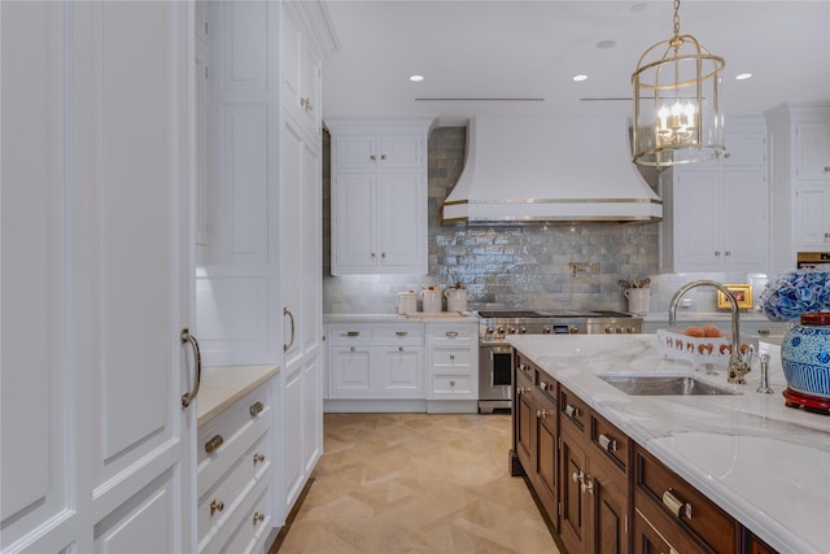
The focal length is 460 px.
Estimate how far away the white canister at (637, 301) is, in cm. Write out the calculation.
Edge pixels: (638, 287), (638, 315)
Actual size ≈ 27.7 cm
Apparent size = 315 - 287 = 28 px
Depth = focal length · actual size / apparent size = 460 · 27.7 / 28 = 455.1 cm
